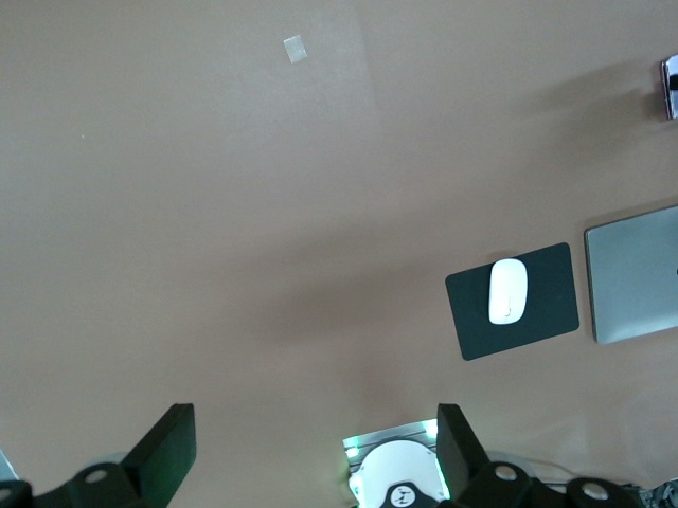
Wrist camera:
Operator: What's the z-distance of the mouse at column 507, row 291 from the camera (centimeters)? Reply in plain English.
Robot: The depth of the mouse at column 507, row 291 is 65.7cm.
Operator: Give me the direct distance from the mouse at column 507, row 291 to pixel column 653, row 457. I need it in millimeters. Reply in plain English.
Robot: distance from the mouse at column 507, row 291 to pixel column 653, row 457 is roughly 495mm
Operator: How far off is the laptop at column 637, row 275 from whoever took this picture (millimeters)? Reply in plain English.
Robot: The distance from the camera to the laptop at column 637, row 275 is 671mm.
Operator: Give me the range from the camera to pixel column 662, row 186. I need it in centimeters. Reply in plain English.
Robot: From the viewpoint of this photo, pixel column 662, row 186 is 63.5cm away.
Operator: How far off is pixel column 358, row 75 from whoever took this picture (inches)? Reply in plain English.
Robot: Pixel column 358, row 75 lies at roughly 22.5in from the camera.
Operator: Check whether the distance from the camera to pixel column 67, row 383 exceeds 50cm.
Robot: yes
